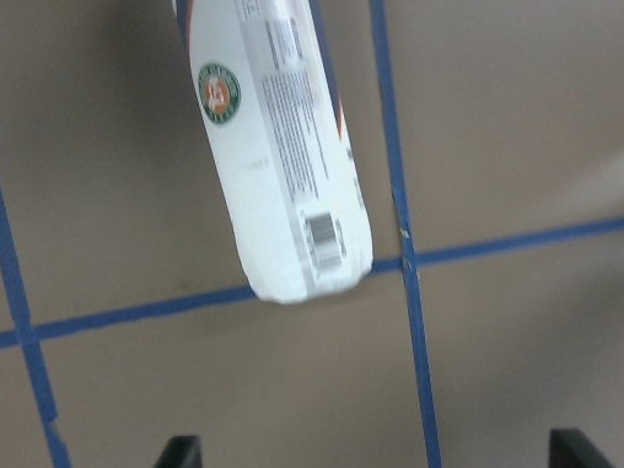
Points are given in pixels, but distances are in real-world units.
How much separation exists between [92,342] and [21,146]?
11.9 centimetres

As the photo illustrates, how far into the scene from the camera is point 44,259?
0.333 metres

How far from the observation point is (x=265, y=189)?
0.956ft

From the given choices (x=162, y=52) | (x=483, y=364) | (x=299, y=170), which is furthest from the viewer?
(x=483, y=364)

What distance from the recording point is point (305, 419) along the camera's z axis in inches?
15.00

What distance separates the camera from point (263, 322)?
14.43 inches

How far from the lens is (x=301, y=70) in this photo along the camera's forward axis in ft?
0.925

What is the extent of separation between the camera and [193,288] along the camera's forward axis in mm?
354

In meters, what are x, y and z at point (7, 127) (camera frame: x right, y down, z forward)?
(-0.168, -0.059, 0.320)

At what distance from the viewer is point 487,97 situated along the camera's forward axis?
1.251ft

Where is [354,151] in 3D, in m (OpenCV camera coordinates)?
(0.027, -0.053, 0.366)

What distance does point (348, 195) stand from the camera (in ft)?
0.975

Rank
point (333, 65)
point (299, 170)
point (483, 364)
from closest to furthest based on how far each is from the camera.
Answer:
1. point (299, 170)
2. point (333, 65)
3. point (483, 364)

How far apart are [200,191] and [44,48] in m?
0.114

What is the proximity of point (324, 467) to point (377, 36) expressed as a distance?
0.944 ft

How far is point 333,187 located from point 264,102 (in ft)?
0.177

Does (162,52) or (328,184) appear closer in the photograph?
(328,184)

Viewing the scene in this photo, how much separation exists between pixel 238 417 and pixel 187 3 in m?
0.249

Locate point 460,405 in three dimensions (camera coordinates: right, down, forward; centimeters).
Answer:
(10.7, 12.4, 40.6)

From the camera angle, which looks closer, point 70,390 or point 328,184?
point 328,184

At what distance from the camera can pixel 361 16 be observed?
35.6 cm

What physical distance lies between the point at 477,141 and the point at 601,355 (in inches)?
7.66
